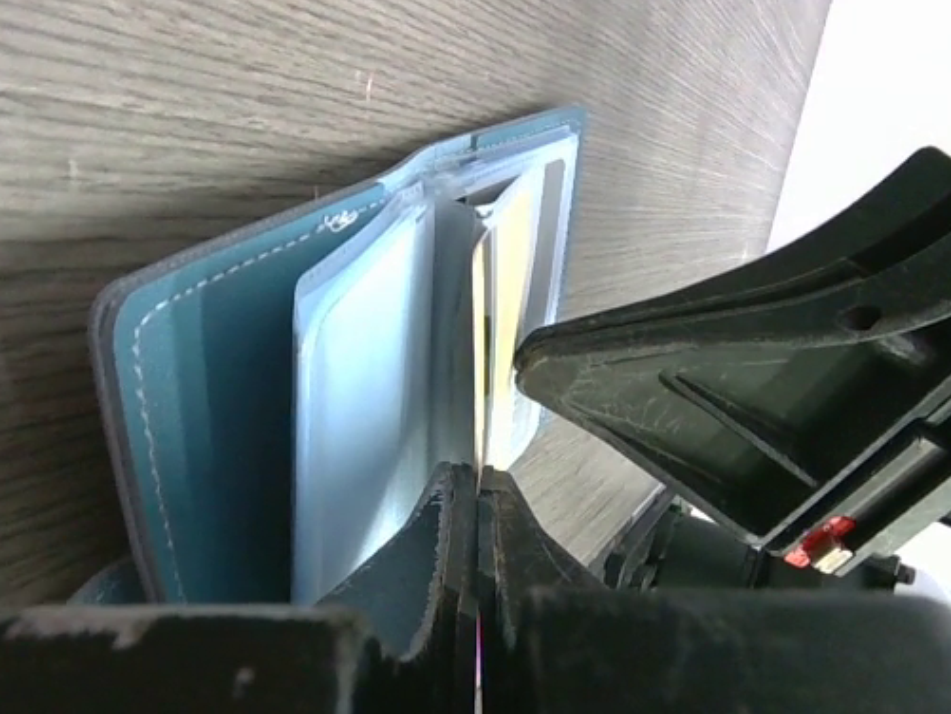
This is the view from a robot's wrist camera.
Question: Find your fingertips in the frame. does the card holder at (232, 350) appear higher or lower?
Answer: Higher.

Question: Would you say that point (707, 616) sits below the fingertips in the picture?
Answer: Yes.

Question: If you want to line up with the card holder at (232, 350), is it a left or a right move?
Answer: Left.

